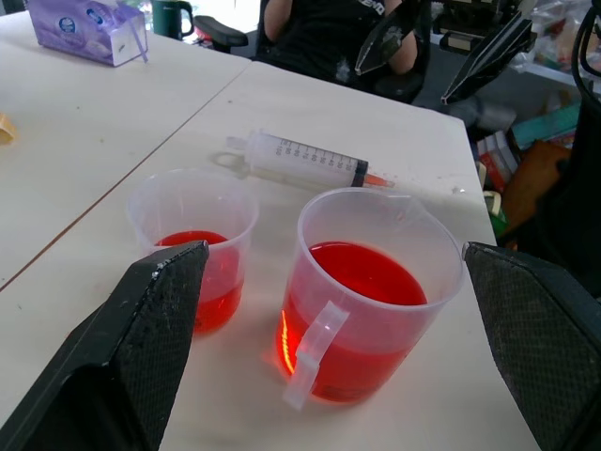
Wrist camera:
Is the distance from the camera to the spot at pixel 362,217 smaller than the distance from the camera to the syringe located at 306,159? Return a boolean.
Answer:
true
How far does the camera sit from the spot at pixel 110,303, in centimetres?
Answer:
Approximately 6.5 cm.
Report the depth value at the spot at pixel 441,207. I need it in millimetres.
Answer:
Its depth is about 432 mm.
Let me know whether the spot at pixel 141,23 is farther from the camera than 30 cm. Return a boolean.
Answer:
true
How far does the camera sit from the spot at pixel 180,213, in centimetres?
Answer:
26.2 cm.
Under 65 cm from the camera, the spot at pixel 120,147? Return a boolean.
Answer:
true
